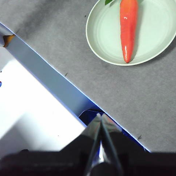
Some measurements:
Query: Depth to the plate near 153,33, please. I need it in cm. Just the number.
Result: 34.2
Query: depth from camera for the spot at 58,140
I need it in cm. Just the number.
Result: 36.9
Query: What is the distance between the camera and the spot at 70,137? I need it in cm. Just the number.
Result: 35.8
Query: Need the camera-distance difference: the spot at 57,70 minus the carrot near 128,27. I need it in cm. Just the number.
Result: 8.2
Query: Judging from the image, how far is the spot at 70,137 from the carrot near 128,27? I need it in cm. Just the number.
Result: 26.0
